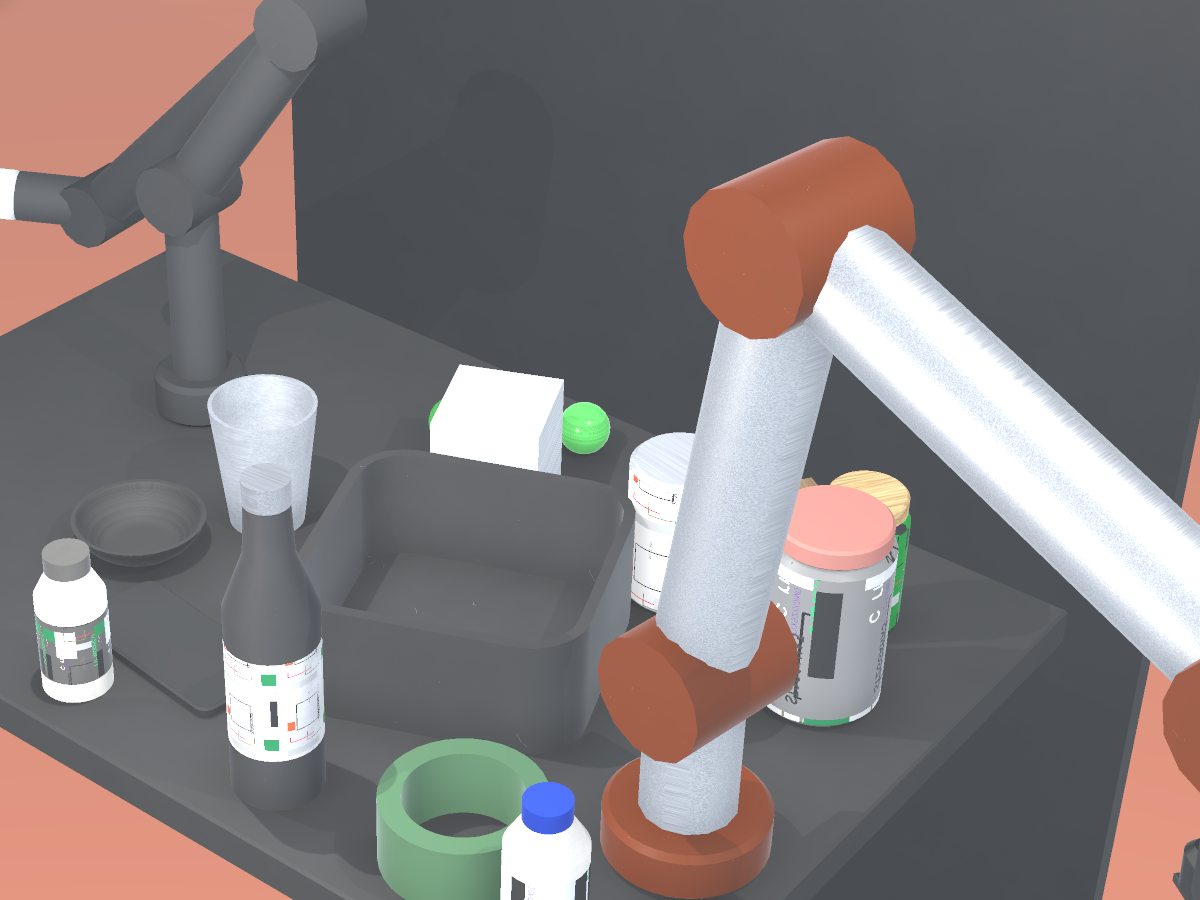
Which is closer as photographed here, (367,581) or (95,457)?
(367,581)

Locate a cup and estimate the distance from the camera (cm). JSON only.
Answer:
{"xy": [263, 434], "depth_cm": 172.6}

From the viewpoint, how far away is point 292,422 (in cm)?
179.8

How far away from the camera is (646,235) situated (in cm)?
203.5

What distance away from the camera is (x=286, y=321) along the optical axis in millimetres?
2046

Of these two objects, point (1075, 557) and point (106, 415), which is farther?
point (106, 415)

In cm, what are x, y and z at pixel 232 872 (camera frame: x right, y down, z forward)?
(-35.9, 41.3, 242.3)

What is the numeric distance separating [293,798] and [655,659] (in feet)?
0.907

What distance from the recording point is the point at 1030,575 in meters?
1.946

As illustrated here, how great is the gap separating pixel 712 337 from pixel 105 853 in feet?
2.809

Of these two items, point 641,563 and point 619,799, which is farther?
point 641,563

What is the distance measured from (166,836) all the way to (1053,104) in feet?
3.971

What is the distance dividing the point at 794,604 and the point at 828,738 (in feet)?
0.339

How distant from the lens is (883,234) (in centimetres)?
124.3

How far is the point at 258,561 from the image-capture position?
57.45 inches

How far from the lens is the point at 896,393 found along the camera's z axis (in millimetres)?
1215

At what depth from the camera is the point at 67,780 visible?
2.526 m

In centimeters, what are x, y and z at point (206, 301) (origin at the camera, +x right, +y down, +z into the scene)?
(-29.6, -11.2, 186.2)
